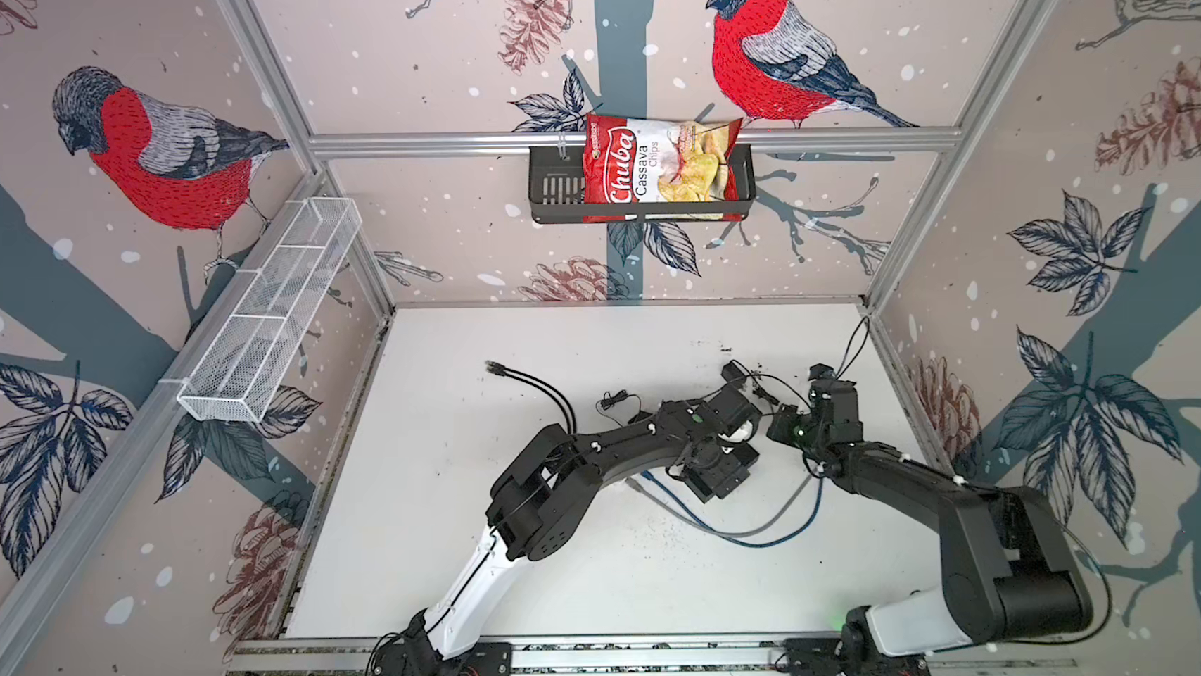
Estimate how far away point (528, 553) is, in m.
0.552
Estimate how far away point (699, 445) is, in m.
0.696
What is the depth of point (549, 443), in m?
0.571
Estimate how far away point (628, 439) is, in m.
0.619
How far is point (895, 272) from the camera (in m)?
1.205
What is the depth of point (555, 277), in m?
1.247
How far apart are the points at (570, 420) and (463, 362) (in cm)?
28.9
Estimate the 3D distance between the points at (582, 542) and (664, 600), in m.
0.161
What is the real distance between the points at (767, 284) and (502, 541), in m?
0.944
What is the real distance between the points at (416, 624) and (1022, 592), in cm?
64.8
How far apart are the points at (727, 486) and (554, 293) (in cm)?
65.1
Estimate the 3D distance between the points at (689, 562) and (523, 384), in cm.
48.8
